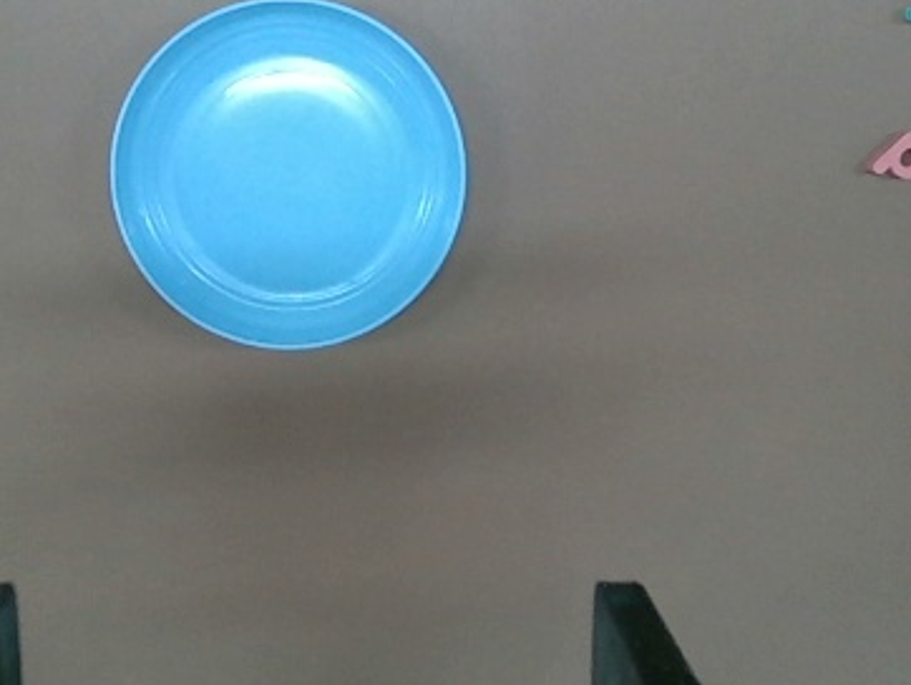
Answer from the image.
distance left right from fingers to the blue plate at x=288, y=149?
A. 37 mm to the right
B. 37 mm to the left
B
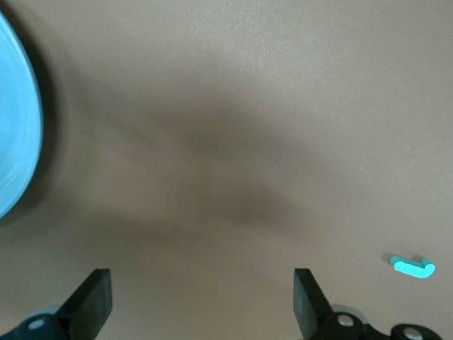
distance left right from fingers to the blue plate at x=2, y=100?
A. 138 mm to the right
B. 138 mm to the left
B
